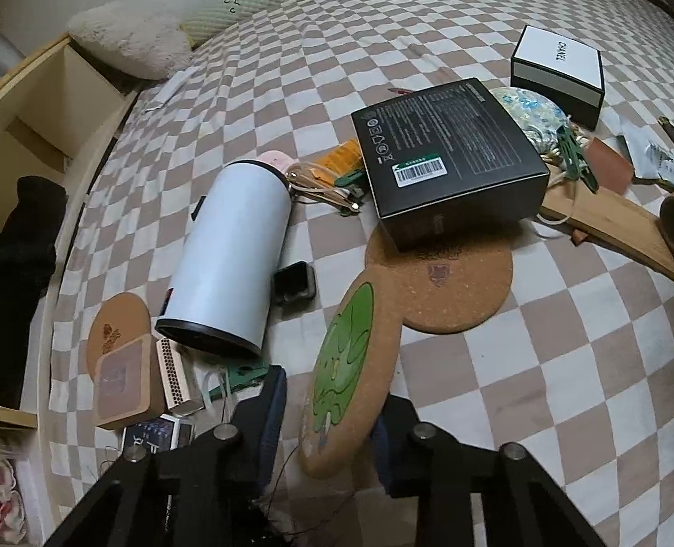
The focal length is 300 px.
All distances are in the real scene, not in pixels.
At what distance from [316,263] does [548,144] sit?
19.9 cm

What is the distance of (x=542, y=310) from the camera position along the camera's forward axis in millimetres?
153

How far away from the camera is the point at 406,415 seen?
0.278 ft

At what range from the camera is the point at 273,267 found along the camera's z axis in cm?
18.7

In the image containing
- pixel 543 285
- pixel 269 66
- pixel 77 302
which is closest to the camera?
pixel 543 285

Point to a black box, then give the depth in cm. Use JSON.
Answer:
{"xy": [448, 157], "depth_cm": 15.1}

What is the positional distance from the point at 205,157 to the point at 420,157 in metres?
0.249

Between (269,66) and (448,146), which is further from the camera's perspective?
(269,66)

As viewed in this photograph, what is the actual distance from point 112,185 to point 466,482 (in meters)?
0.506

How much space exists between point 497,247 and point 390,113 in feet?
0.368

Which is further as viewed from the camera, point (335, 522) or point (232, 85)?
point (232, 85)

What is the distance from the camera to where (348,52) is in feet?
1.090

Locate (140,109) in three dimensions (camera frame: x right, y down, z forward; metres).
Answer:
(-0.414, -0.368, 0.482)

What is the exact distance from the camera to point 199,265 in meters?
0.158

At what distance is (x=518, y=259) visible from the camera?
0.173 metres

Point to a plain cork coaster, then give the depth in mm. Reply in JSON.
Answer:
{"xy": [453, 285], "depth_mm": 172}

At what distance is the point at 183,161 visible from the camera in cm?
31.1

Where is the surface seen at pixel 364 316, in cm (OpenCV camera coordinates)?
(0.9, 1.5, 10.3)

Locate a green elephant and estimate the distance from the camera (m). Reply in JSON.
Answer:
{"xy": [349, 379], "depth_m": 0.091}

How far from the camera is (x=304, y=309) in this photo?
19.5 cm

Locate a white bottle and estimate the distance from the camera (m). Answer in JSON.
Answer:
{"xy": [231, 251], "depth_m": 0.164}
